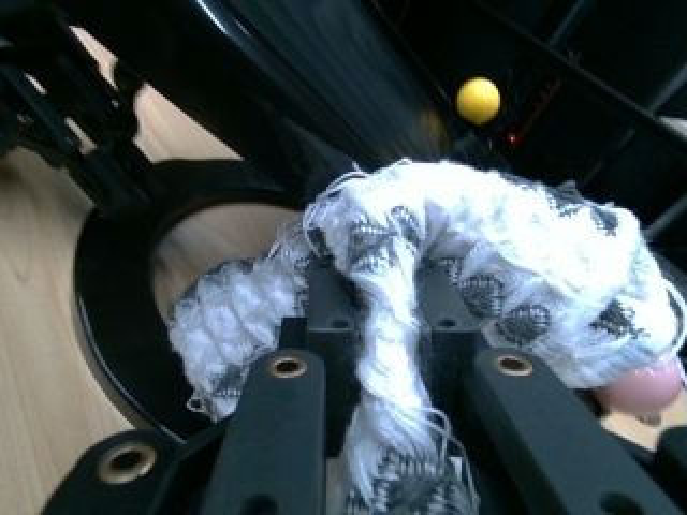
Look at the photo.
Prompt: Estimate the camera's range to the spot at (381, 204). Give it in cm.
Response: Close to 9.3 centimeters.

Prompt: At what distance from the camera does the white patterned sock @ (479, 252) appear? Give it in cm.
Response: Somewhere near 10.8 centimeters.

Prompt: How far do you reckon the spot at (381, 204) is from the white patterned sock @ (479, 252)? Give it in cm.
Response: 2.9 centimeters

Prompt: Please verify whether the lens is less than 40 centimeters from the spot at (104, 159). True or false?
Response: True.

Prompt: Which is more close to camera, the spot at (172, 254) or the spot at (24, 340)?
Response: It looks like the spot at (24, 340) is nearer.

Prompt: Compared with the spot at (610, 466), is the spot at (168, 368) farther from the camera? True or false?
Response: True.

